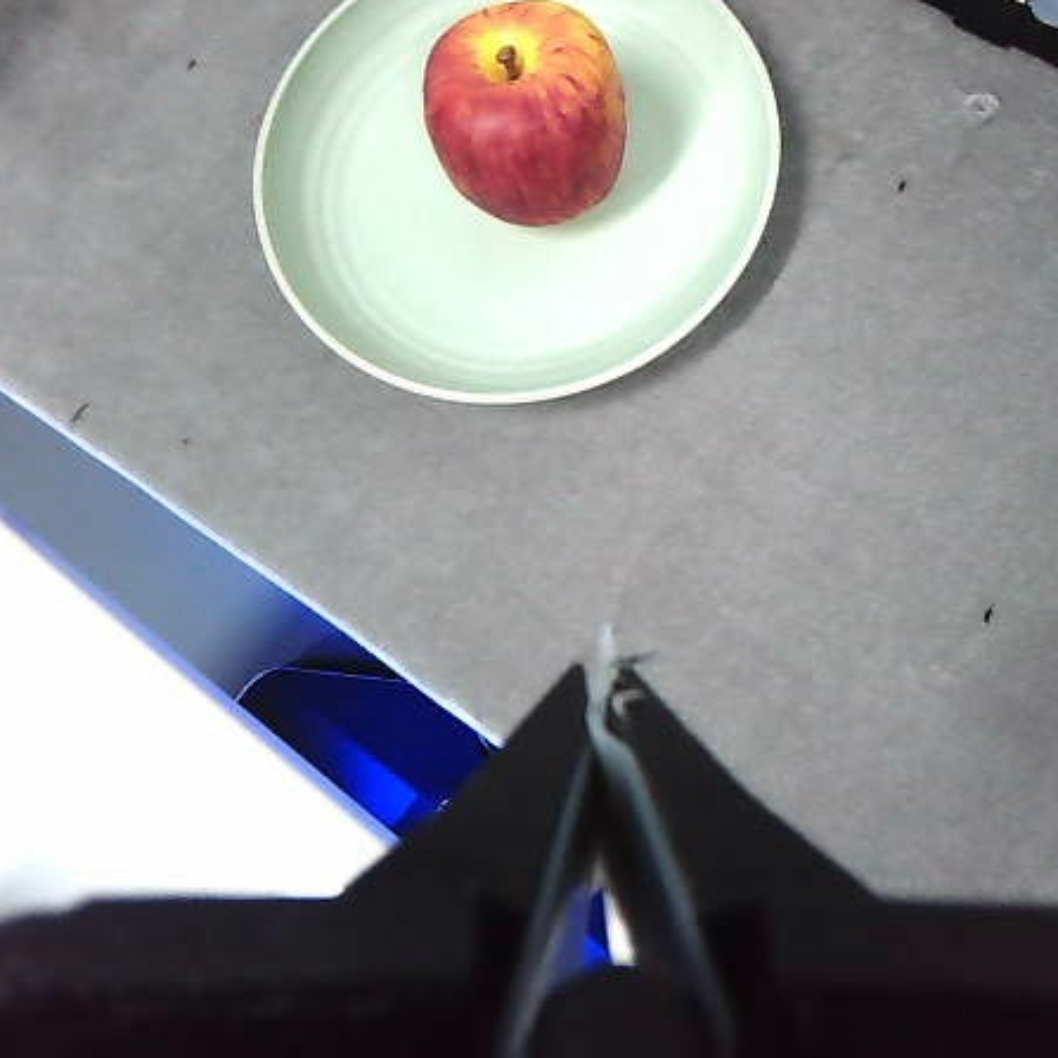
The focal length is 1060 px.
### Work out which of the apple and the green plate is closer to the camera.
The apple.

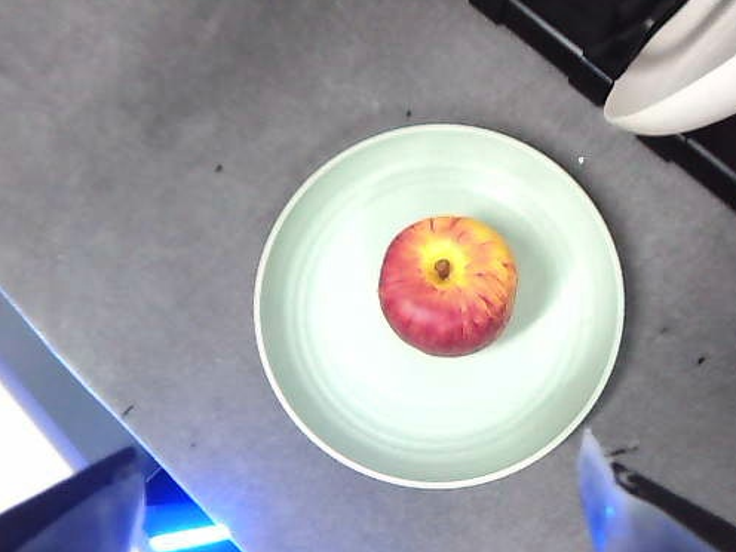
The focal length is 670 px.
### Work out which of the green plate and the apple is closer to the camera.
The apple.

